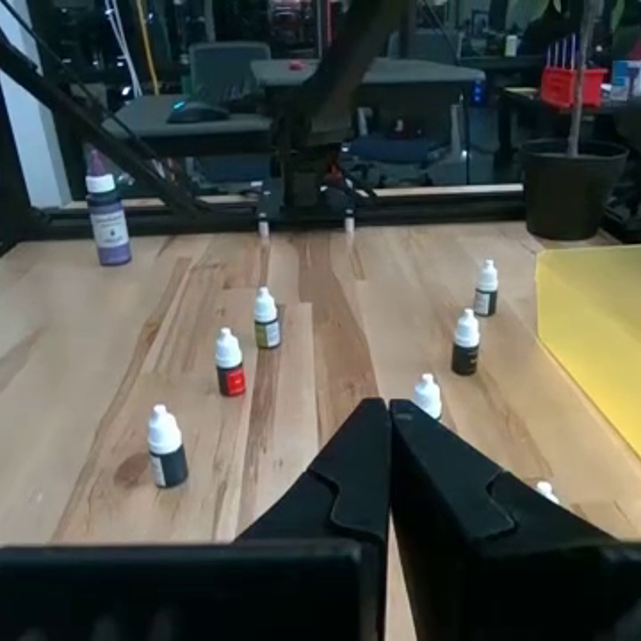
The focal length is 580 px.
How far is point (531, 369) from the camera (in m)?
0.425
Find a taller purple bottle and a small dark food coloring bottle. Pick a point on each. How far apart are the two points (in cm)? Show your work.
Taller purple bottle: pixel (104, 203), depth ≈ 61.3 cm
Small dark food coloring bottle: pixel (230, 362), depth ≈ 39.8 cm
Difference in the image plane ≈ 23.0 cm
Depth difference = 61.3 - 39.8 = 21.5 cm
Total distance = sqrt(difference in the image plane^2 + depth difference^2) = sqrt(23.0^2 + 21.5^2) = 31.5 cm
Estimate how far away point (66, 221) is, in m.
0.744
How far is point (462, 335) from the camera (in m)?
0.413
